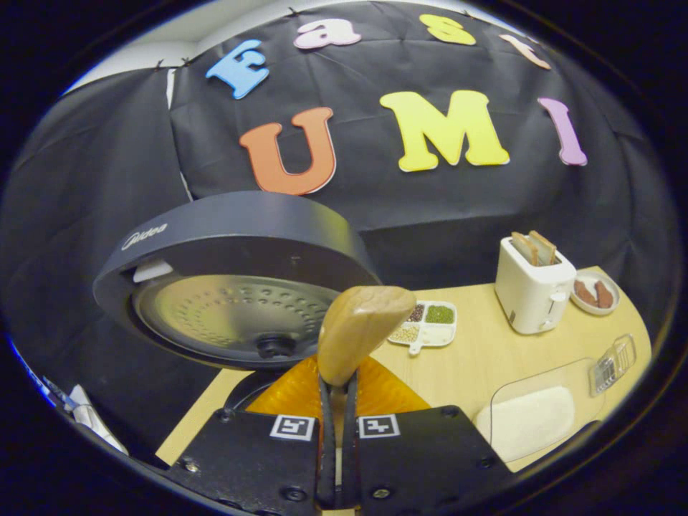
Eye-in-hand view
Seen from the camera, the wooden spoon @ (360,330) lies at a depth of 3 in.
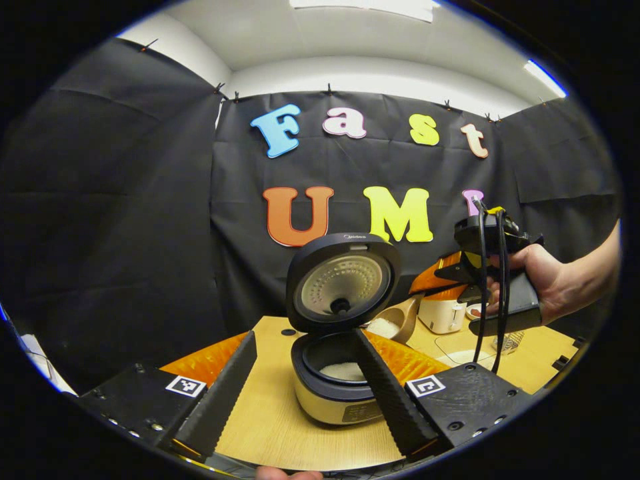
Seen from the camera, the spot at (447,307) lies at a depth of 22 in.
